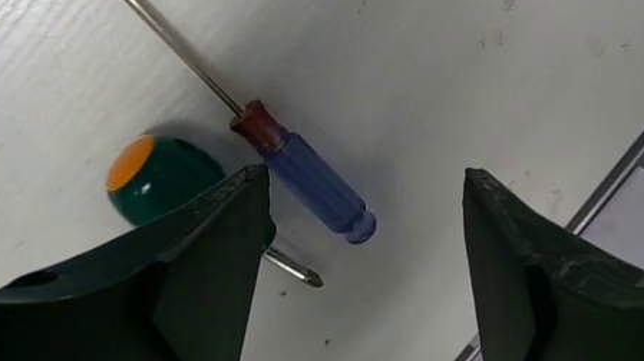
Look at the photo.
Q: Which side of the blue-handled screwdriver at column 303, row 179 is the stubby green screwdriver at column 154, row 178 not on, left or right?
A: Right
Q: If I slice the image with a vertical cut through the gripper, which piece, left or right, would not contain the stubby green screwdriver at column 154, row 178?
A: Right
